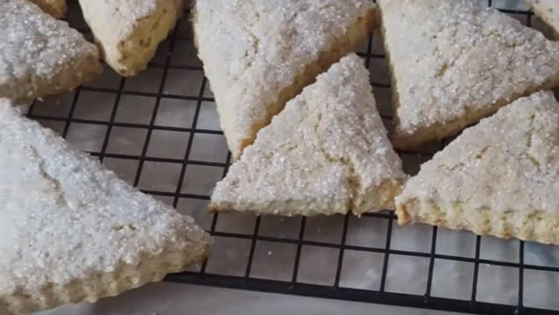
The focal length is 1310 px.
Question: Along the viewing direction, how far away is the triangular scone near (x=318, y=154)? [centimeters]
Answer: roughly 53.2 centimeters

